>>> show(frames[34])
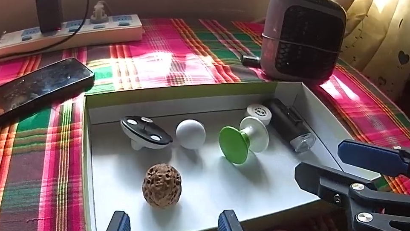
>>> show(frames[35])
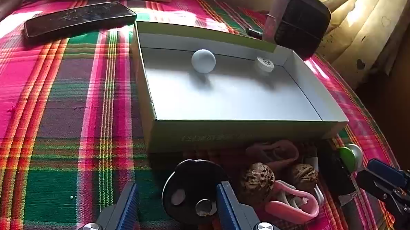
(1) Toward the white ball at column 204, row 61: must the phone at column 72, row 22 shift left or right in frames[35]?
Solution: right
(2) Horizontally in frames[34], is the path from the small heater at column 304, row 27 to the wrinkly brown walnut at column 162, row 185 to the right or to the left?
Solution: left
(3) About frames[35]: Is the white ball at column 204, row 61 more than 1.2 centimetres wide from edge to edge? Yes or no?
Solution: yes
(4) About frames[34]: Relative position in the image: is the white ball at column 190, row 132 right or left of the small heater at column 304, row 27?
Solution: left
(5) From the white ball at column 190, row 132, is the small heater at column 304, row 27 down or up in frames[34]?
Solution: up
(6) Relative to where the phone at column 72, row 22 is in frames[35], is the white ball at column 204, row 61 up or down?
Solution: down
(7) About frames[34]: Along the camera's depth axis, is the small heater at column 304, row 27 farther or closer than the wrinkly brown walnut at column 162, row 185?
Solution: farther
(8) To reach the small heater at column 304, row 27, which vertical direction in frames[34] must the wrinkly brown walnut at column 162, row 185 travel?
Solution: up
